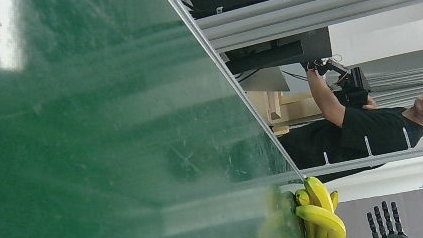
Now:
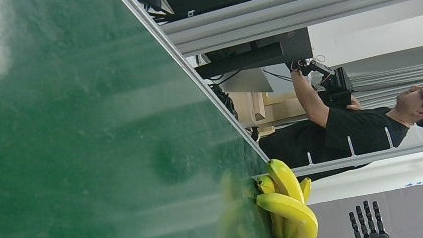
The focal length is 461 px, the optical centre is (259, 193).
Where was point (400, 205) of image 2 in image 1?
[417, 206]
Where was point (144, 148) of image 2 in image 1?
[177, 144]
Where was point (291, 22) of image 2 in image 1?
[316, 20]
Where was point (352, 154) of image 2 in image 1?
[369, 154]
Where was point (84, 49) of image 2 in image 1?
[122, 43]
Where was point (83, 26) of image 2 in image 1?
[121, 20]
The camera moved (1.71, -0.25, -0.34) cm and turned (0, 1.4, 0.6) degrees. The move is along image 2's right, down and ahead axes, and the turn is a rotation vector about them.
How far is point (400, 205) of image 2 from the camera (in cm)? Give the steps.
Same point in image 1: (417, 206)
Lens distortion: small
Corrected for the turn = (417, 206) rotated by (0, -1.4, -0.6) degrees = (405, 204)
Shift in x = 405 - 400 = 5 px, too small to triangulate
Depth by eye ~ 166.6 cm
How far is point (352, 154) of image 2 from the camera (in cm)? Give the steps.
Same point in image 1: (369, 154)
Lens distortion: small
Corrected for the turn = (369, 154) rotated by (0, -1.4, -0.6) degrees = (357, 153)
Shift in x = 357 - 352 = 5 px, too small to triangulate
Depth by eye ~ 183.2 cm
